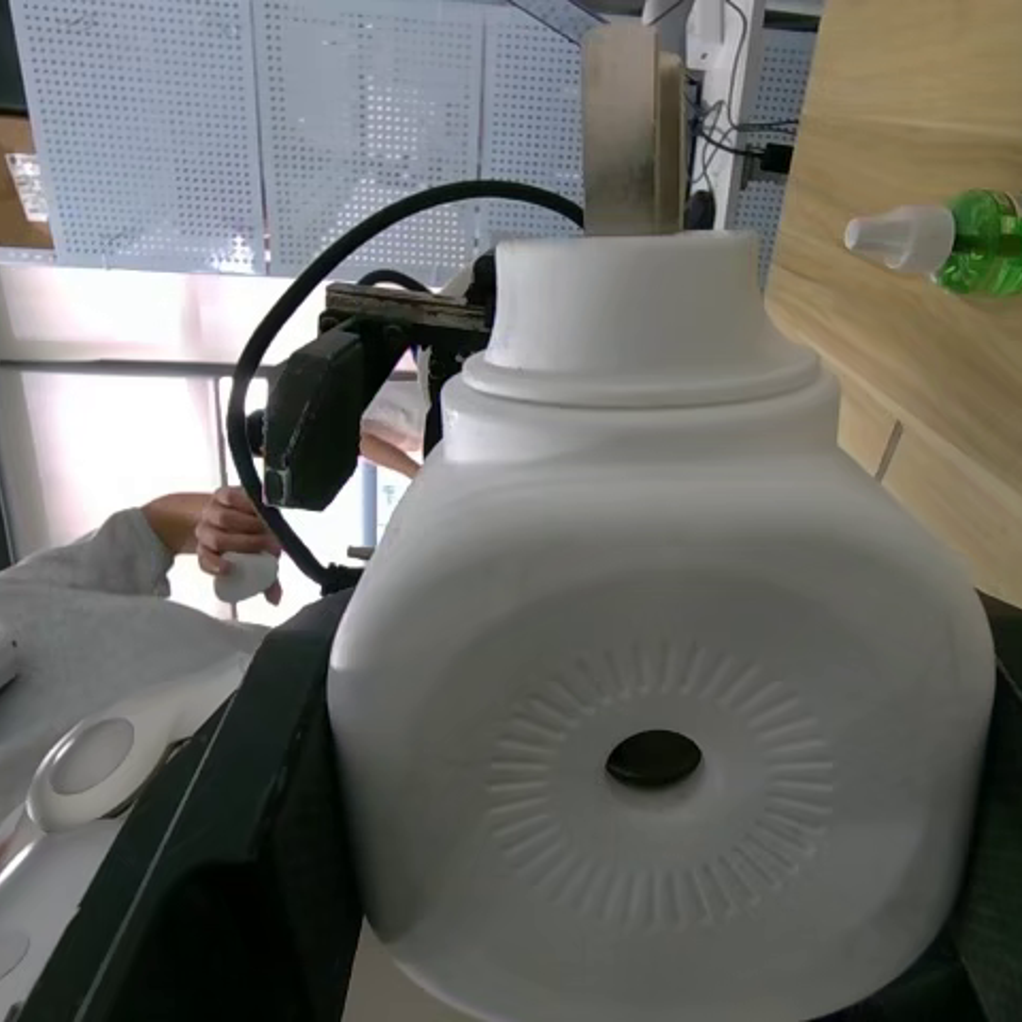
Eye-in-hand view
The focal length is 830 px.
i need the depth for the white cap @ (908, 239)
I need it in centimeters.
35.1 cm
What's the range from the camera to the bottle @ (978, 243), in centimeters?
34.2 cm
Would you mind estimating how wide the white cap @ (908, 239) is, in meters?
0.027 m
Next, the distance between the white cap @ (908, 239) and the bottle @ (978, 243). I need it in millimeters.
28 mm
